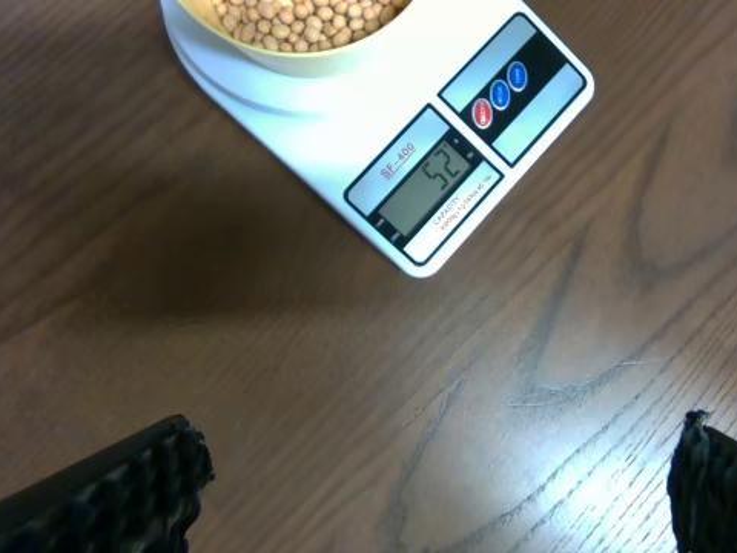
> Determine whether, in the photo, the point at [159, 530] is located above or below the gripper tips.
The point at [159, 530] appears below the gripper tips in the photo.
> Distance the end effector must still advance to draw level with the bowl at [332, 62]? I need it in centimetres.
17 cm along the approach axis.
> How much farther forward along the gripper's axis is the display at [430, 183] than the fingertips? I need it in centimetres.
19 cm or so.
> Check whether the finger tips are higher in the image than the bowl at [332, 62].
No.
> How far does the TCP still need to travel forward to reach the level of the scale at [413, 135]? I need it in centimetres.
Roughly 19 cm.
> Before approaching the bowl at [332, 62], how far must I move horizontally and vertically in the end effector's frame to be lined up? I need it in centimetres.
Shift 5 cm left and 6 cm up.
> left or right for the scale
It's left for the scale.
